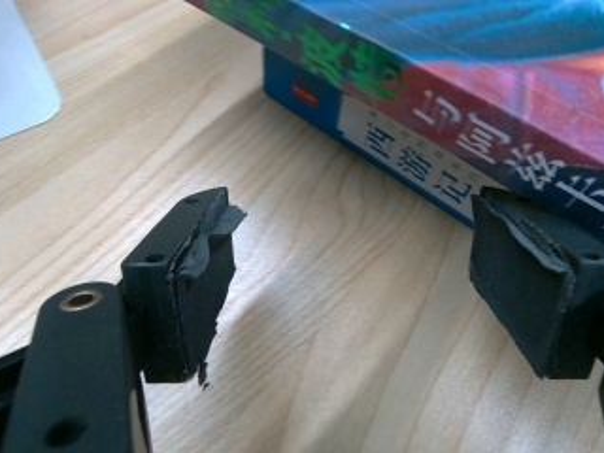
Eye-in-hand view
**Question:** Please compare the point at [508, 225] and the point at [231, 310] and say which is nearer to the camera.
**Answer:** point at [508, 225]

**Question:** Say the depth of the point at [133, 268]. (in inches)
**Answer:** 2.7

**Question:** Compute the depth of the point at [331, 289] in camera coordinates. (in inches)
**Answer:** 4.6

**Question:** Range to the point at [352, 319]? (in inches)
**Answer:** 4.5

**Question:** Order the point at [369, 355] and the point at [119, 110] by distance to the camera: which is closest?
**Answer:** point at [369, 355]

